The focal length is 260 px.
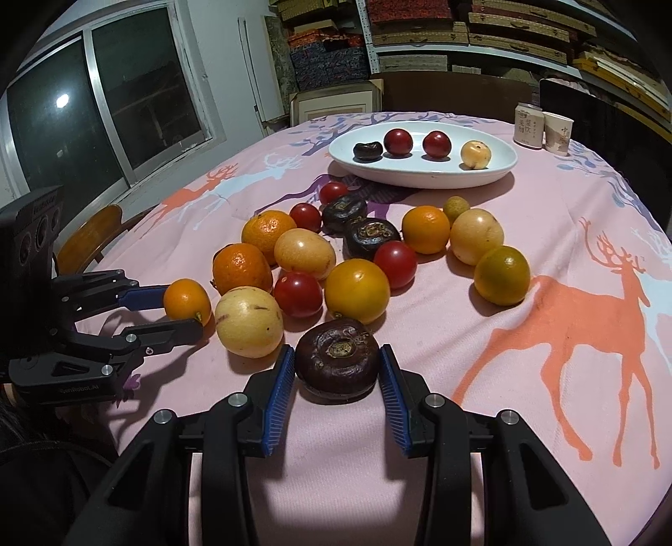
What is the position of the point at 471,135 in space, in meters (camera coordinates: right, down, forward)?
(0.215, -0.243, 0.325)

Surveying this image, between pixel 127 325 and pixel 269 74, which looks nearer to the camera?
pixel 127 325

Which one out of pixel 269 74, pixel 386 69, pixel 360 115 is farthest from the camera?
pixel 269 74

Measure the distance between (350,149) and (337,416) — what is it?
352 mm

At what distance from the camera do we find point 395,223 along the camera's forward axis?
8.67 inches

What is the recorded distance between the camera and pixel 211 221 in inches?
11.50

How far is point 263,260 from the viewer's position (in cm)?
16.8

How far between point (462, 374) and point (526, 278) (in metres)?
0.069

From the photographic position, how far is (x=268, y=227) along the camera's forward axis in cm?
19.0

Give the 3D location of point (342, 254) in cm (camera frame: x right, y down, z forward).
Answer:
(0.4, -2.5, 20.4)

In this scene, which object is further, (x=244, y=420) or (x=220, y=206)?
(x=220, y=206)

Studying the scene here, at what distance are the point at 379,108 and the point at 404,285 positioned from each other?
4.648ft

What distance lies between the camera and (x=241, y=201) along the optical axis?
1.036 ft

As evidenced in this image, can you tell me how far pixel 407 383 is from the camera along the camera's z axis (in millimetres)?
91

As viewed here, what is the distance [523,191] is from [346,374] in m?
0.290

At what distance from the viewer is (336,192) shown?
24.0cm

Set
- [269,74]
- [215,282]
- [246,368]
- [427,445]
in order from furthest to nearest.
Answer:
1. [269,74]
2. [215,282]
3. [246,368]
4. [427,445]

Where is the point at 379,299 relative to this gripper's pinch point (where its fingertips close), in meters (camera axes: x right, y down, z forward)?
(0.020, -0.030, 0.004)

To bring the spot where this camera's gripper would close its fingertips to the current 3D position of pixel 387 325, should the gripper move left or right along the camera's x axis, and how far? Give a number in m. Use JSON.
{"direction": "right", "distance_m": 0.029}

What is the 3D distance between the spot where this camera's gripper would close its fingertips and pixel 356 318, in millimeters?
22

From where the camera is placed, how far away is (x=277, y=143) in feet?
1.716

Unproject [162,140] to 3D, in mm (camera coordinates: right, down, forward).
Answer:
(-957, -799, 1001)

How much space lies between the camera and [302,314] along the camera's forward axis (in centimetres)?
14.8

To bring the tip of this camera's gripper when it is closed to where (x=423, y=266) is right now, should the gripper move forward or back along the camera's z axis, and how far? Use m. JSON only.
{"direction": "forward", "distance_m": 0.049}

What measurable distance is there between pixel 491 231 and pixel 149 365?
10.14 inches

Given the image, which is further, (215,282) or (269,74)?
(269,74)

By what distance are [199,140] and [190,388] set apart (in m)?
1.558
